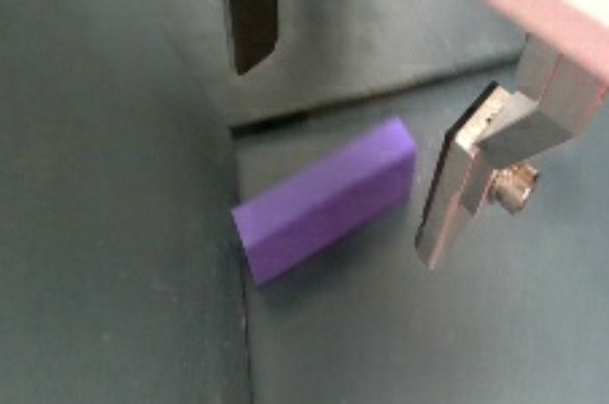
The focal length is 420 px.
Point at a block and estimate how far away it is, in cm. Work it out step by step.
Pixel: (297, 219)
Edges: (246, 248), (414, 152)
Size in the image = sqrt((414 - 246)^2 + (248 - 152)^2) = 193 px
Physical size ≈ 9.7 cm
Depth = focal length * physical size / size in the image = 420 * 9.7 / 193 = 21.1 cm
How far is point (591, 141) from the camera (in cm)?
25.8
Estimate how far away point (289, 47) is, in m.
0.272
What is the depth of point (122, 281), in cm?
17.2
